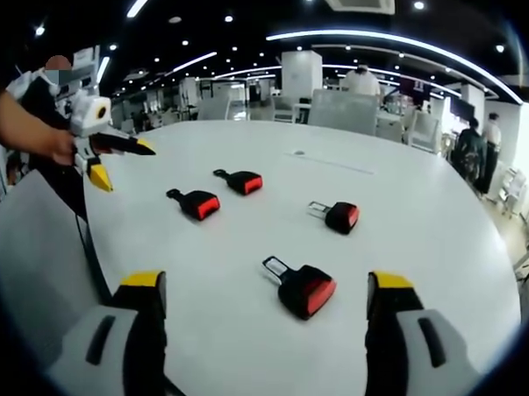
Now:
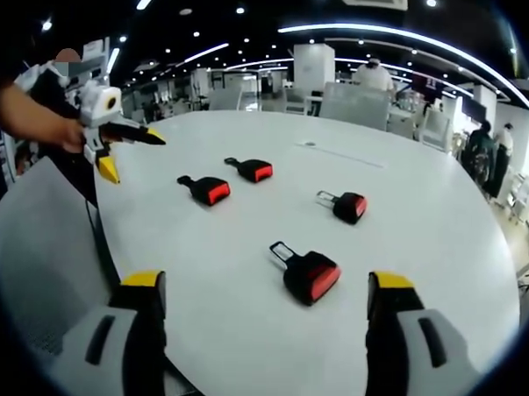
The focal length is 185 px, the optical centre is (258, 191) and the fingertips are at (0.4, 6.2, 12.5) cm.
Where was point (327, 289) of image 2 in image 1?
[323, 303]
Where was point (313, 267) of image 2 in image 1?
[308, 282]
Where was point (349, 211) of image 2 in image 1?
[342, 221]
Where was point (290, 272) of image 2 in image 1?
[285, 287]
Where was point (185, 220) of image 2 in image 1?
[176, 234]
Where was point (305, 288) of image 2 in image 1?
[300, 302]
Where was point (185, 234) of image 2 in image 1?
[176, 249]
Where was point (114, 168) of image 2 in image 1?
[106, 176]
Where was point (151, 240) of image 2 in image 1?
[142, 255]
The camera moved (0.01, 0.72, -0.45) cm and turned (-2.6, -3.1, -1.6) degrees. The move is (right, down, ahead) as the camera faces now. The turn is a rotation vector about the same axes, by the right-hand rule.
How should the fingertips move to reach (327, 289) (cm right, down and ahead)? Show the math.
Same point in image 1: (323, 303)
Lens distortion: too large to triangulate
Estimated depth ≈ 16.4 cm
Right of the camera ≈ 7.2 cm
Down from the camera ≈ 10.2 cm
Offset = (right, down, depth) - fingertips = (7.2, 10.2, 16.4) - (0.4, 6.2, 12.5) = (6.8, 4.0, 3.9) cm
Between the fingers? no
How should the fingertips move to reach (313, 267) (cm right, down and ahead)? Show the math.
Same point in image 1: (308, 282)
Lens distortion: too large to triangulate
Estimated depth ≈ 17.0 cm
Right of the camera ≈ 5.5 cm
Down from the camera ≈ 7.7 cm
Offset = (right, down, depth) - fingertips = (5.5, 7.7, 17.0) - (0.4, 6.2, 12.5) = (5.1, 1.5, 4.5) cm
Between the fingers? no
